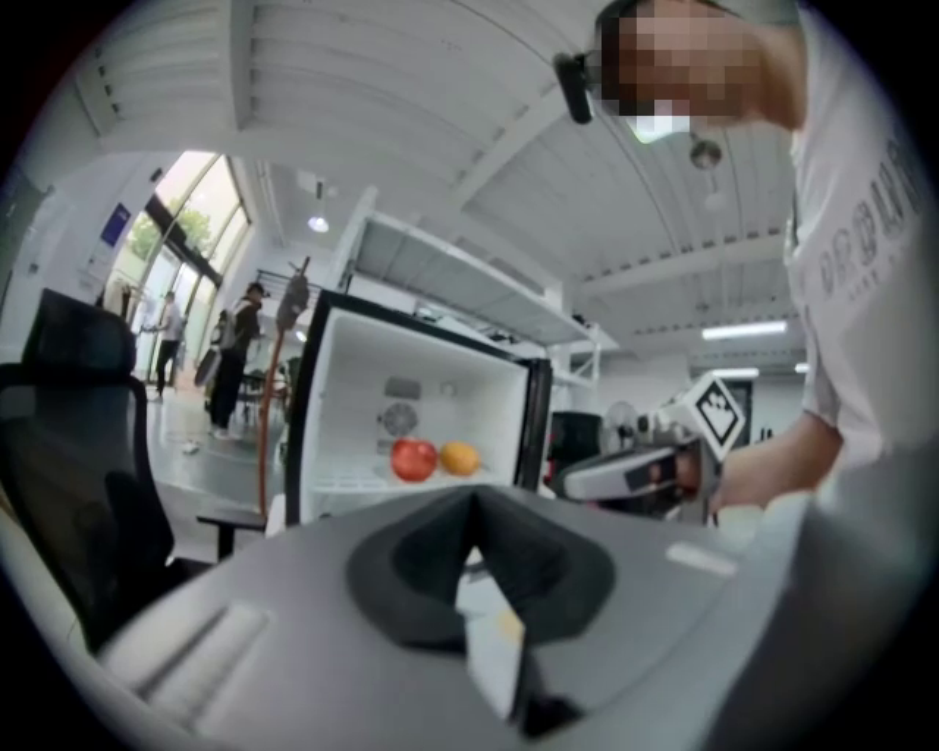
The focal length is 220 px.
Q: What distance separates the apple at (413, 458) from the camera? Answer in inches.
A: 12.8 in
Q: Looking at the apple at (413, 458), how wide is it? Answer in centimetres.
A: 7.0 cm
